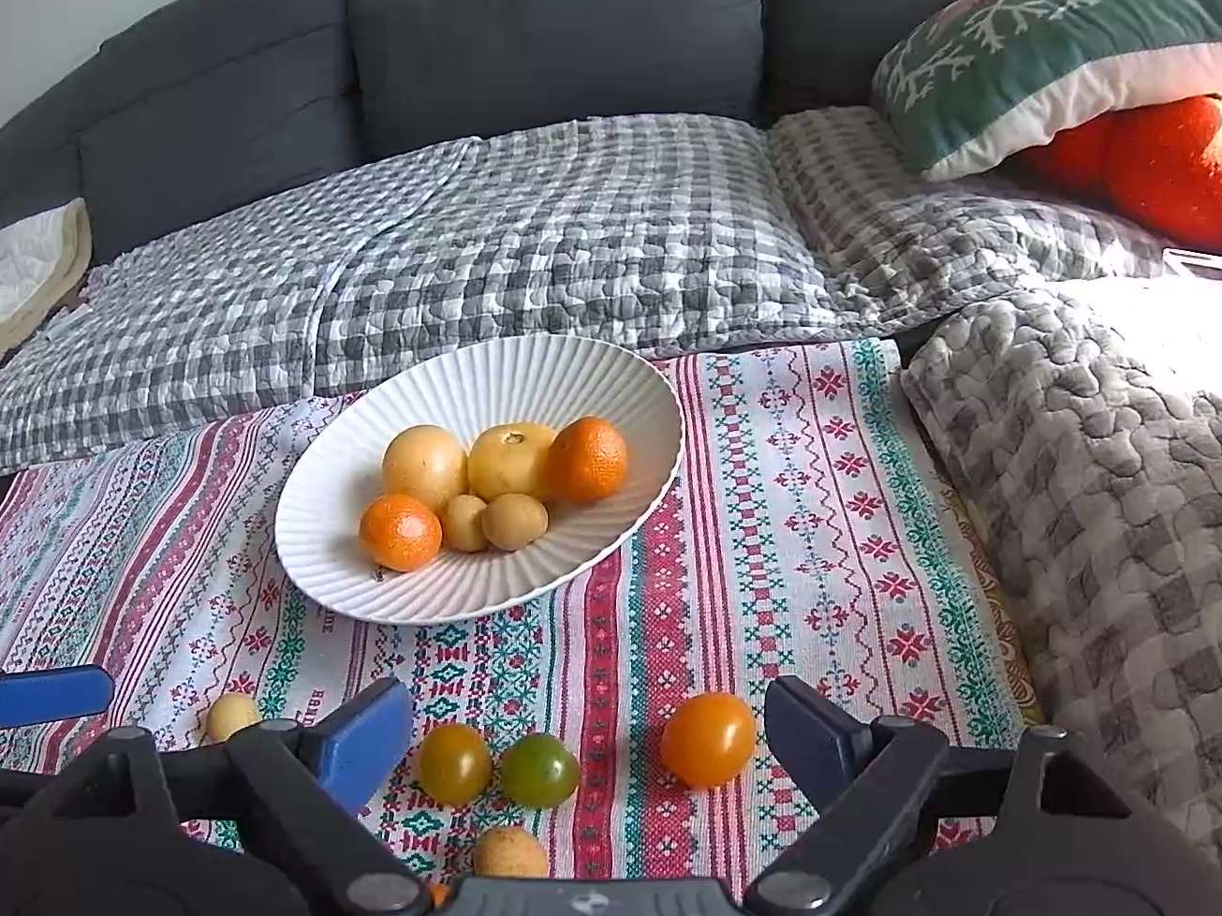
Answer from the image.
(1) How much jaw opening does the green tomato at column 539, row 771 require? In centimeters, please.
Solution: Best guess: 2.8 cm.
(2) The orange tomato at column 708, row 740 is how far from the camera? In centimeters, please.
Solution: Approximately 22.6 cm.
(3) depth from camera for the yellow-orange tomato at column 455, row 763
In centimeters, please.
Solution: The camera is 24.3 cm from the yellow-orange tomato at column 455, row 763.
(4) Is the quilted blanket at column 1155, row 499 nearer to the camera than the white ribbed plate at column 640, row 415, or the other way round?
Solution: The quilted blanket is nearer.
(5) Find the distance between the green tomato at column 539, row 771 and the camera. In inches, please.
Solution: Maybe 9.2 in.
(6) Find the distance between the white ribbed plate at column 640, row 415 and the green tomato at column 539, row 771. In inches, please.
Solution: I get 7.3 in.
